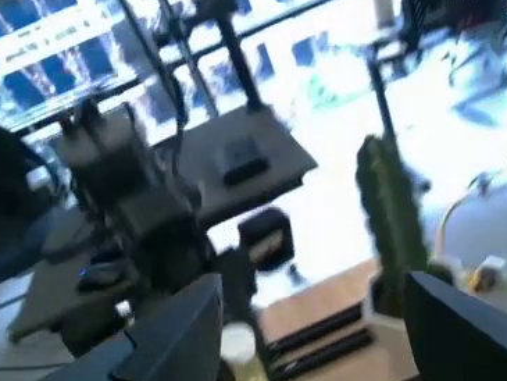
[INFO] left/right shift for the cactus at (389, 203): right: 0.118 meters
